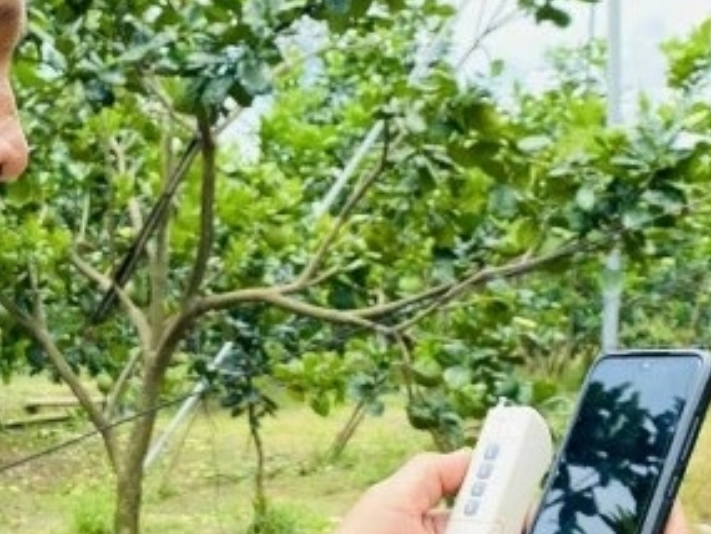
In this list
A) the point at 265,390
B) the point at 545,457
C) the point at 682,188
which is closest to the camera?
the point at 545,457

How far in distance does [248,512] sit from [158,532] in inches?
31.3

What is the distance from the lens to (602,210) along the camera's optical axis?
4127 millimetres

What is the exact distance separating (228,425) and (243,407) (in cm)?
545

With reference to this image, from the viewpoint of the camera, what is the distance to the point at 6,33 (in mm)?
985

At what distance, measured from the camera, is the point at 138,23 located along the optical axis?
13.2 ft

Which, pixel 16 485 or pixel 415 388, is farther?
pixel 16 485

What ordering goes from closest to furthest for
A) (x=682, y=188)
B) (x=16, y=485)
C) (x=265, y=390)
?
(x=682, y=188) < (x=265, y=390) < (x=16, y=485)

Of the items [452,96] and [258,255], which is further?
[258,255]

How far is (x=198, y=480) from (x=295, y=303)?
17.1 ft

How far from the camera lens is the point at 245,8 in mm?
3594

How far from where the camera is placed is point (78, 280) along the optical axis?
229 inches

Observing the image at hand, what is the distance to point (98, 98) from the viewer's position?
4084 millimetres

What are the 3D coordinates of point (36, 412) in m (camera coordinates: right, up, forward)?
(-2.90, -1.34, 12.68)

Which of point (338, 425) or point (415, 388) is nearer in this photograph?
point (415, 388)

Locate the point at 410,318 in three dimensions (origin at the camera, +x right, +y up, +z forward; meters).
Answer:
(0.18, -0.17, 4.95)

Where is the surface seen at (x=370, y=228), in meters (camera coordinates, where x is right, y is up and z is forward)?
(0.05, 0.14, 4.94)

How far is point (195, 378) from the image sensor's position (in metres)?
6.20

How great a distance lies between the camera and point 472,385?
14.6ft

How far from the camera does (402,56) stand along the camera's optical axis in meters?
5.88

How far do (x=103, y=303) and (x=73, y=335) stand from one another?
78 cm

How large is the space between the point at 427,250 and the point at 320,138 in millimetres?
1935

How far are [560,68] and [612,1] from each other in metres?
7.20
